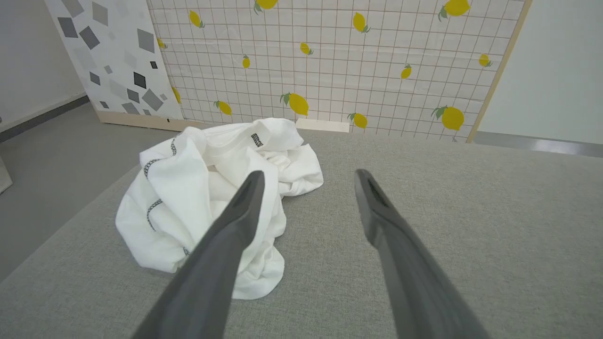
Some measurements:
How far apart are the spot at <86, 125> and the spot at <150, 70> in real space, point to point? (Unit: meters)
0.684 meters

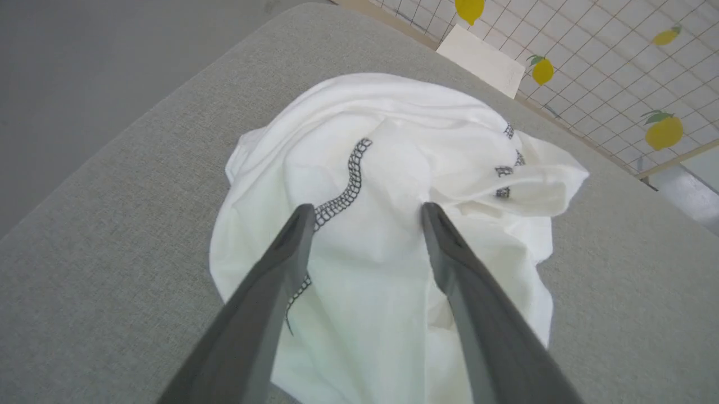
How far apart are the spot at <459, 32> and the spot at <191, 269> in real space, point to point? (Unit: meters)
0.829 meters

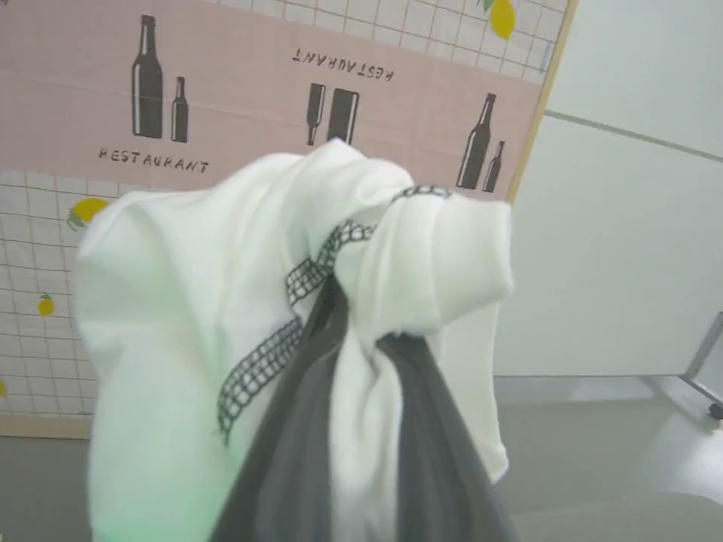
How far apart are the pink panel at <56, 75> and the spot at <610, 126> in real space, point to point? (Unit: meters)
1.215 meters

